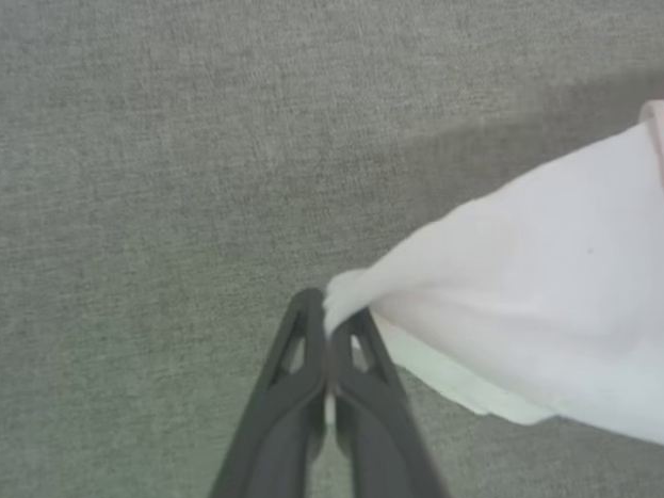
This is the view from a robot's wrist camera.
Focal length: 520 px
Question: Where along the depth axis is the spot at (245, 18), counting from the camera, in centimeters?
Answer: Approximately 18cm.

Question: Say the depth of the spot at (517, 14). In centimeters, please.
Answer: It's about 18cm away.

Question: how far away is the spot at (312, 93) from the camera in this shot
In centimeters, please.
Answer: The depth is 17cm.

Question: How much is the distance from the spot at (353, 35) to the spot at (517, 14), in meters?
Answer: It comes to 0.06m.

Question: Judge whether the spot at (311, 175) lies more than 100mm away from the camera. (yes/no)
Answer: yes

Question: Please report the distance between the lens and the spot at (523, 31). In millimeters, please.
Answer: Its depth is about 182mm.

